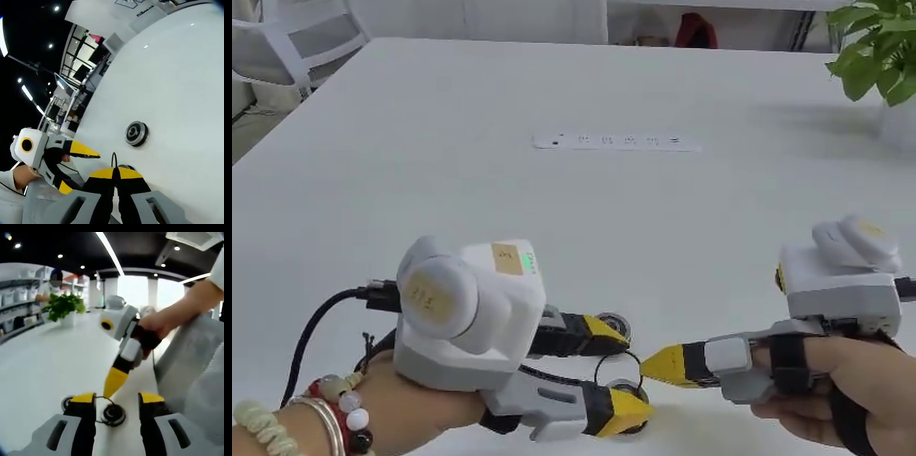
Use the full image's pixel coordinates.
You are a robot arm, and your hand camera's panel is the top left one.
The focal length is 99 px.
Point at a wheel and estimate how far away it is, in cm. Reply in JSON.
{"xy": [136, 132], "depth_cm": 15.2}
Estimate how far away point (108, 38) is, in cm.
120.0
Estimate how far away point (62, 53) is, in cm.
295.0
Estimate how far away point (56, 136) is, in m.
0.160
